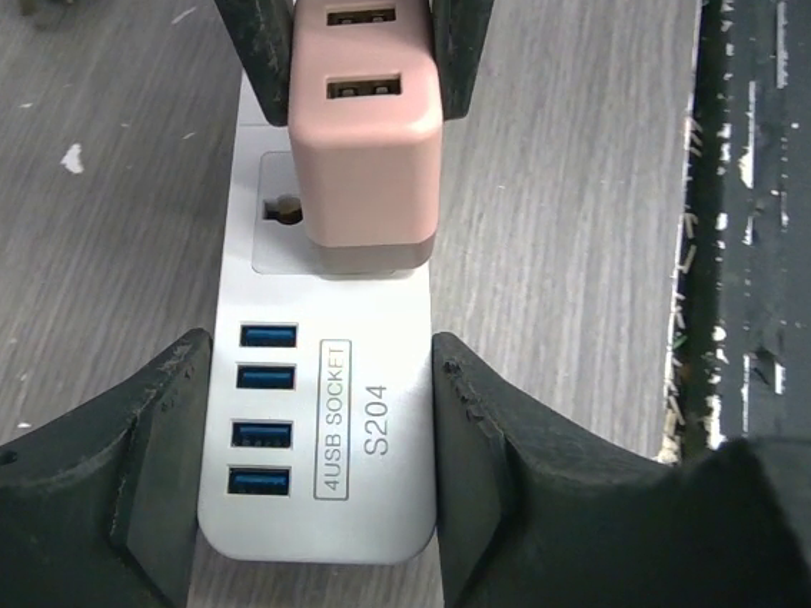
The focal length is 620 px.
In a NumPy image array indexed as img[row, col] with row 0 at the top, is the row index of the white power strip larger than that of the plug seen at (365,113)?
yes
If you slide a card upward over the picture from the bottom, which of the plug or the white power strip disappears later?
the plug
